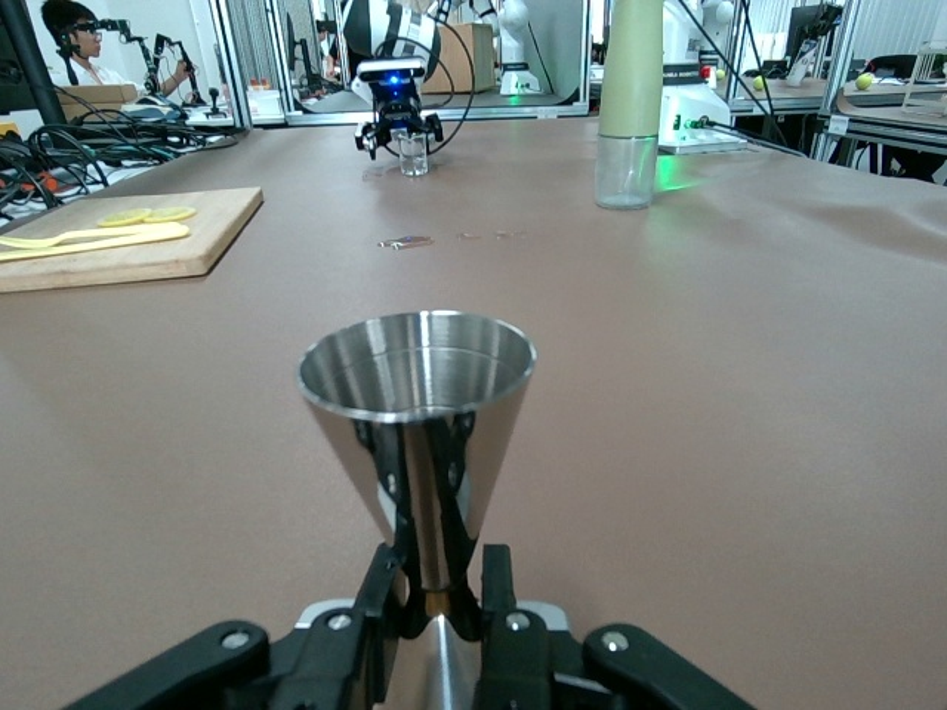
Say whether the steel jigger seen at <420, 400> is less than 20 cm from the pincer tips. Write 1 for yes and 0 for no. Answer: 1
